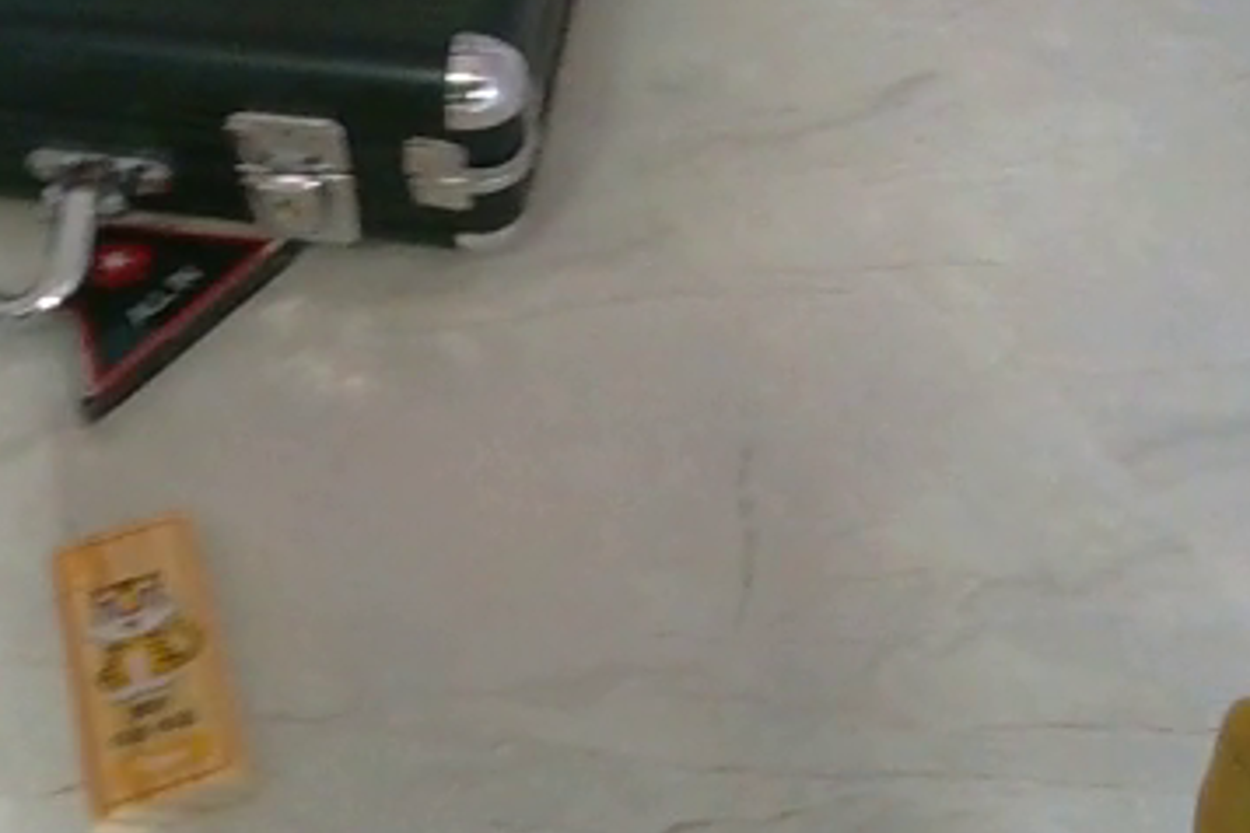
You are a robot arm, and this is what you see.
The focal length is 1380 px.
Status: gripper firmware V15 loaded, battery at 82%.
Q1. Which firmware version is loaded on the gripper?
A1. The gripper has firmware V15 loaded.

Q2. I'm trying to tell which is farther from the camera, the red-and-black triangular tag at pixel column 169, row 306 or the small yellow-orange tag at pixel column 145, row 659. Reply in plain English.
A2. The red-and-black triangular tag.

Q3. How wide is the small yellow-orange tag at pixel column 145, row 659 where the fingers would close on it, in centimeters? Reply in plain English.
A3. The small yellow-orange tag at pixel column 145, row 659: about 3.1 cm.

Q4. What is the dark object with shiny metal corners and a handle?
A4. It is a hard carrying case, like a briefcase.

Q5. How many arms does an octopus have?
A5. Eight arms

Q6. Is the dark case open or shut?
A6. The case is shut.

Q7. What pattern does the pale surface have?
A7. Marble-like veins

